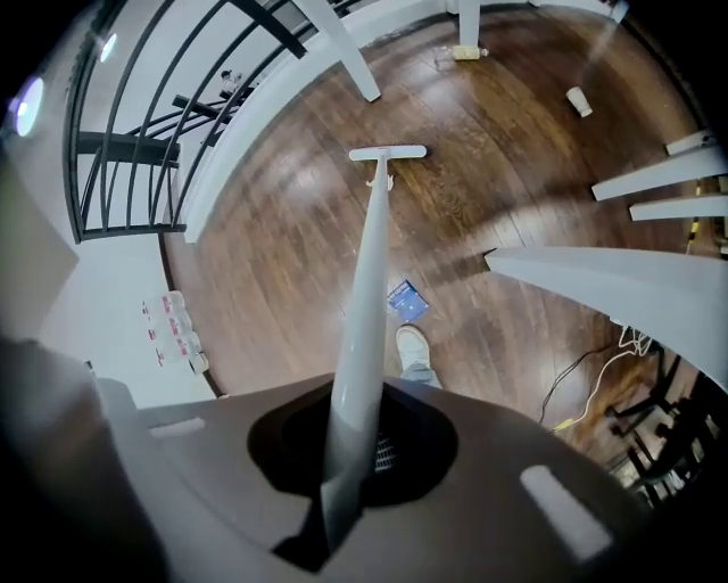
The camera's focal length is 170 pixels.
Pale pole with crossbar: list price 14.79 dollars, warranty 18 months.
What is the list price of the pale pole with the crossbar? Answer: Its list price is 14.79 dollars.
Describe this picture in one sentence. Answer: A wide fisheye view looks down on a dark wooden floor with a long pale pole reaching across it, a shoe, a few scattered items, white table or bench legs, and a black metal railing.
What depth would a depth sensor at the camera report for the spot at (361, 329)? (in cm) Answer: 9.8
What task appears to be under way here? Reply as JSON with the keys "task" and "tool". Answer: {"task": "possibly sweeping or mopping the floor", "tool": "long pole with a flat crossbar at the end"}
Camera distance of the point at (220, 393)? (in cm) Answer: 156.0
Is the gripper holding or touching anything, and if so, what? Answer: It seems to be holding a long pale pole with a flat crossbar at its far end.
